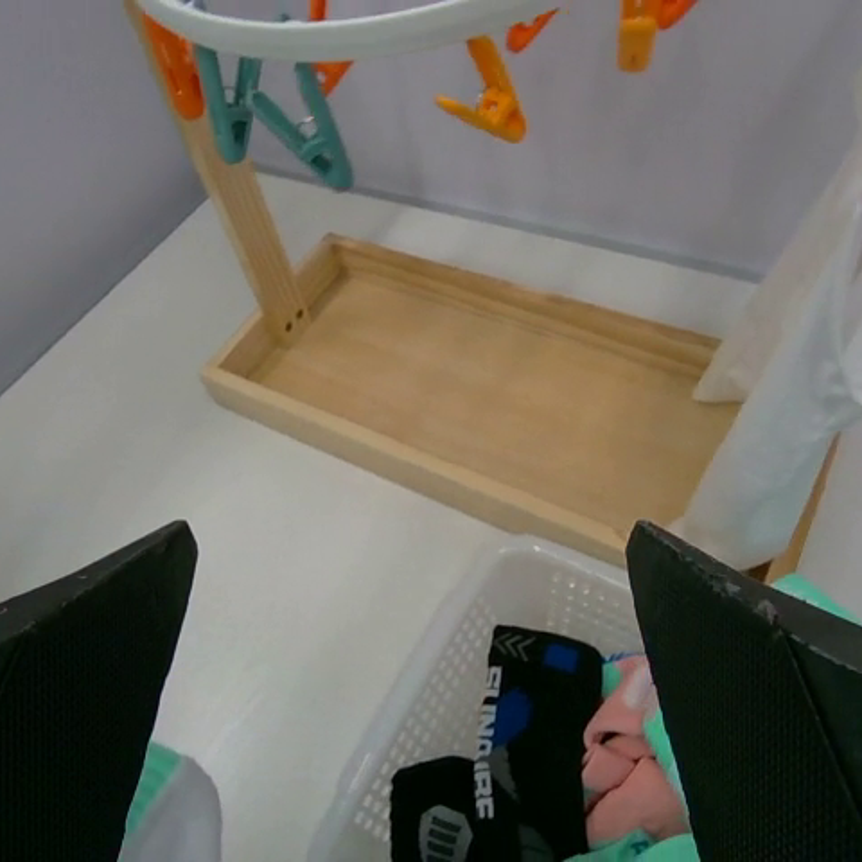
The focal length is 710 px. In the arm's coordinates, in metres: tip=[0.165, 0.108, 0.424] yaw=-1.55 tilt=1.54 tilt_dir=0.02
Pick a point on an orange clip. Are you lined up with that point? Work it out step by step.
Orange clip: at (187, 88)
Going straight down, the gripper lands at: (503, 823)
Gap right in the picture ≈ -0.129 m
Gap up in the picture ≈ 0.305 m
Picture right, in the arm's axes = (cos(yaw), sin(yaw)) = (cos(-1.55), sin(-1.55)) = (0.021, -1.000)
Picture up, in the arm's axes = (-sin(yaw), cos(yaw)) = (1.000, 0.021)
Move = gap right × picture right + gap up × picture up = -0.129 × (0.021, -1.000) + 0.305 × (1.000, 0.021) = (0.302, 0.135) m
New position = tip + move = (0.165, 0.108) + (0.302, 0.135) = (0.467, 0.243) m
Distance to move = √(0.302² + 0.135²) = 0.331 m
Lined up (within 0.02 m)? 0.331 ≥ 0.02, so no
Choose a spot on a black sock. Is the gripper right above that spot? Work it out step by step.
Black sock: at (543, 686)
Going straight down, the gripper lands at: (503, 823)
Gap right in the picture ≈ 0.032 m
Gap up in the picture ≈ 0.084 m
Picture right, in the arm's axes = (cos(yaw), sin(yaw)) = (cos(-1.55), sin(-1.55)) = (0.021, -1.000)
Picture up, in the arm's axes = (-sin(yaw), cos(yaw)) = (1.000, 0.021)
Move = gap right × picture right + gap up × picture up = 0.032 × (0.021, -1.000) + 0.084 × (1.000, 0.021) = (0.085, -0.030) m
New position = tip + move = (0.165, 0.108) + (0.085, -0.030) = (0.250, 0.078) m
Distance to move = √(0.085² + (-0.030)²) = 0.090 m
Lined up (within 0.02 m)? 0.090 ≥ 0.02, so no
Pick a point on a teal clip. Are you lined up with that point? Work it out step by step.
Teal clip: at (232, 117)
Going straight down, the gripper lands at: (503, 823)
Gap right in the picture ≈ -0.101 m
Gap up in the picture ≈ 0.279 m
Picture right, in the arm's axes = (cos(yaw), sin(yaw)) = (cos(-1.55), sin(-1.55)) = (0.021, -1.000)
Picture up, in the arm's axes = (-sin(yaw), cos(yaw)) = (1.000, 0.021)
Move = gap right × picture right + gap up × picture up = -0.101 × (0.021, -1.000) + 0.279 × (1.000, 0.021) = (0.277, 0.107) m
New position = tip + move = (0.165, 0.108) + (0.277, 0.107) = (0.442, 0.215) m
Distance to move = √(0.277² + 0.107²) = 0.297 m
Lined up (within 0.02 m)? 0.297 ≥ 0.02, so no
